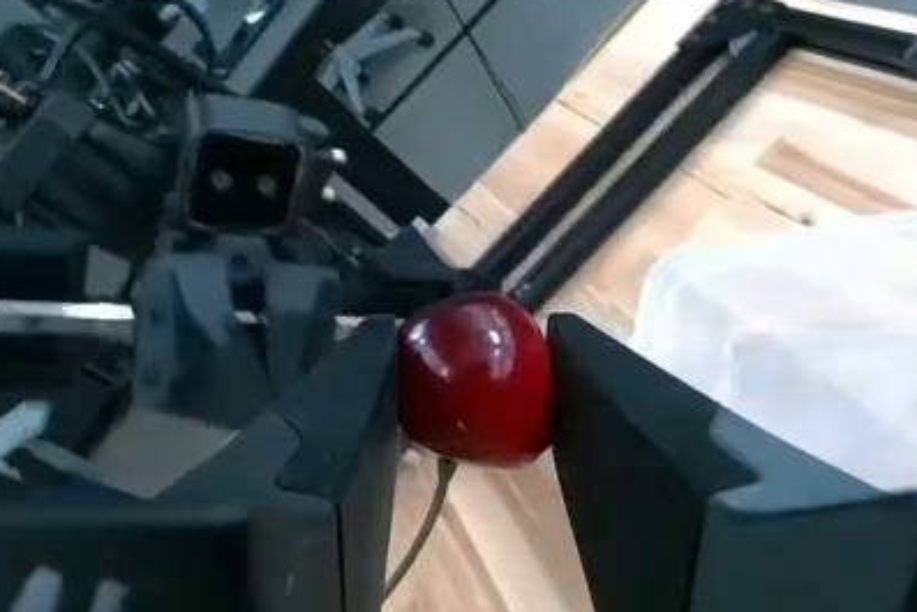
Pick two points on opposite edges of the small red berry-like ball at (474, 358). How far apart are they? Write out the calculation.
Physical span ≈ 2.2 cm
Opposite edges: (474, 294), (474, 460)
Span in pixels = 460 - 294 = 166 px
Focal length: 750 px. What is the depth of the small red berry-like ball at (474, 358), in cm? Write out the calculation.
Depth = focal length × physical span / span in pixels = 750 × 2.2 / 166 = 9.9 cm
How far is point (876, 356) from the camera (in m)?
0.372
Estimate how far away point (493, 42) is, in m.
2.695
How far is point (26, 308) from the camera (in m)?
0.250
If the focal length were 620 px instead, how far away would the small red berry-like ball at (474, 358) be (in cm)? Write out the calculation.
Depth = focal length × physical span / span in pixels = 620 × 2.2 / 166 = 8.2 cm
